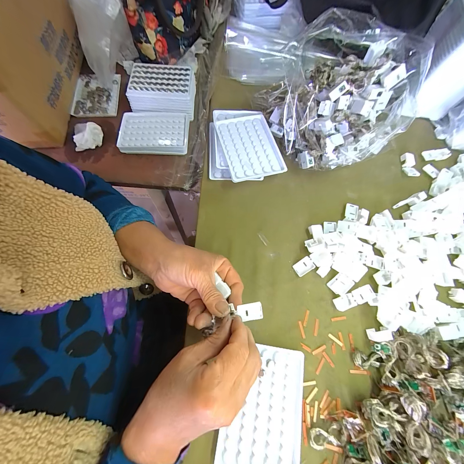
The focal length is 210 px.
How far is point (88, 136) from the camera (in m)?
0.395
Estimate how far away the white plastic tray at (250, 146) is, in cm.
36.1
